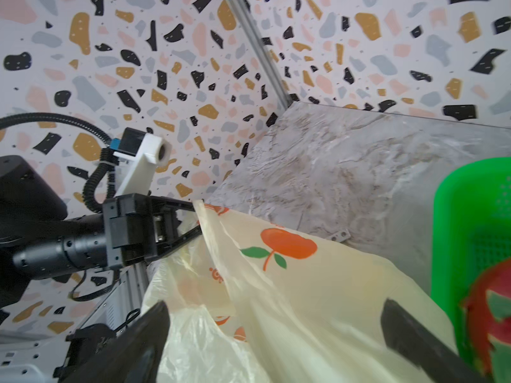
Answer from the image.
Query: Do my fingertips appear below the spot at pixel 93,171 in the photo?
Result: yes
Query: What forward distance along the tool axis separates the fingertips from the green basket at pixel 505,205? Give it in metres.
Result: ~0.175 m
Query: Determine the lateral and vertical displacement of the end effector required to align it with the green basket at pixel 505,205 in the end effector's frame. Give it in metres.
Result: 0.301 m right, 0.054 m down
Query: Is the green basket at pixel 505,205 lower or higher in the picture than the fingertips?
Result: higher
